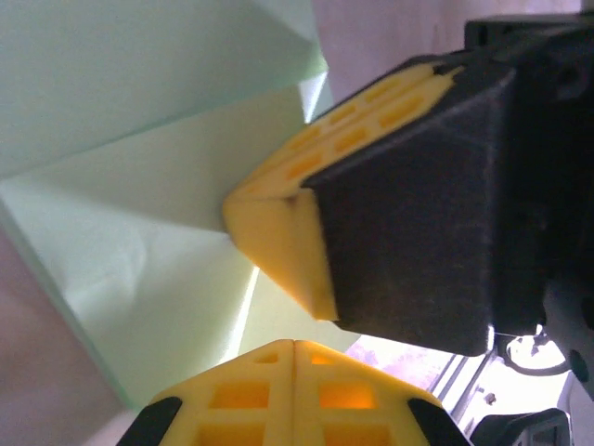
camera depth of pixel [541, 203]: 6.9 centimeters.
closer: pixel [52, 166] or pixel [468, 45]: Pixel [52, 166].
pixel [514, 202] camera range: 6.9 centimeters.
pixel [570, 347] z distance from camera: 7.8 centimeters.
point-to-point distance pixel [570, 347]–pixel [541, 203]: 3.4 centimeters.
